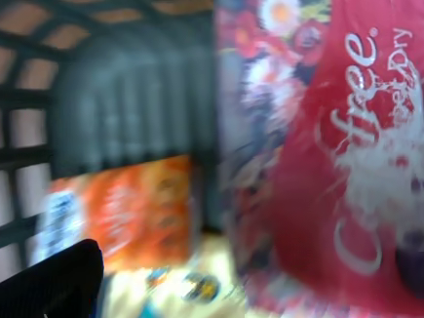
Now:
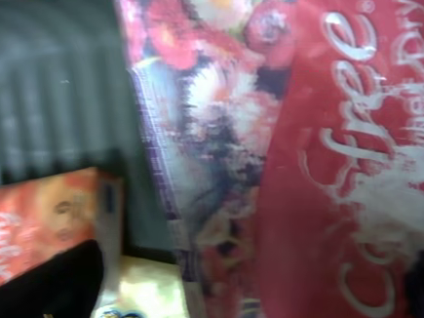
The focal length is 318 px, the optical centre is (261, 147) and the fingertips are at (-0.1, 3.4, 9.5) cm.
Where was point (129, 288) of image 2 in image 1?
[206, 256]
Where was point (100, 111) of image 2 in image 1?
[185, 112]
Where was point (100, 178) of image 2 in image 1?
[191, 163]
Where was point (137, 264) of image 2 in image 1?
[212, 238]
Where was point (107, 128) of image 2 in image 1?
[190, 127]
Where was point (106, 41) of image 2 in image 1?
[194, 55]
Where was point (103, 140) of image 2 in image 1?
[186, 137]
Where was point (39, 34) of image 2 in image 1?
[142, 49]
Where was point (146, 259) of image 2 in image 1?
[217, 235]
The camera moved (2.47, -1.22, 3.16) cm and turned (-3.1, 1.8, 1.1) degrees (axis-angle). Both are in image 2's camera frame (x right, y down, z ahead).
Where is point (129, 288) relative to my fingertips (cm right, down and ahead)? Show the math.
Same point in image 1: (206, 256)
Lens distortion: small
Corrected for the turn = (206, 256) rotated by (3.1, -1.8, -1.1) degrees = (199, 239)
Shift in x = 199 - 129 = 70 px
Pixels from centre = 199 - 261 = -62 px
Depth = (focal length * move right - pixels from centre * move ahead) / shift = (318 * 2.47 - (-62) * 3.16) / 70 = (785.46 - (-195.92)) / 70 = 981.38 / 70 = 14.0 cm
Right of the camera = (x - centre x) * depth / focal length = (129 - 261) * 14.0 / 318 = -5.8 cm
Down from the camera = (y - centre y) * depth / focal length = (288 - 147) * 14.0 / 318 = 6.2 cm
From the fingertips = (right, down, depth) - fingertips = (-5.8, 6.2, 14.0) - (-0.1, 3.4, 9.5) = (-5.7, 2.8, 4.5) cm
Between the fingers? no
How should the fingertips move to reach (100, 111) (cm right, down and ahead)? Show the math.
Same point in image 1: (185, 112)
Lens distortion: small
Corrected for the turn = (185, 112) rotated by (3.1, -1.8, -1.1) degrees = (173, 96)
Shift in x = 173 - 100 = 73 px
Pixels from centre = 173 - 261 = -88 px
Depth = (focal length * move right - pixels from centre * move ahead) / shift = (318 * 2.47 - (-88) * 3.16) / 73 = (785.46 - (-278.08)) / 73 = 1063.54 / 73 = 14.6 cm
Right of the camera = (x - centre x) * depth / focal length = (100 - 261) * 14.6 / 318 = -7.4 cm
Down from the camera = (y - centre y) * depth / focal length = (111 - 147) * 14.6 / 318 = -1.7 cm
From the fingertips = (right, down, depth) - fingertips = (-7.4, -1.7, 14.6) - (-0.1, 3.4, 9.5) = (-7.3, -5.1, 5.1) cm
Between the fingers? no
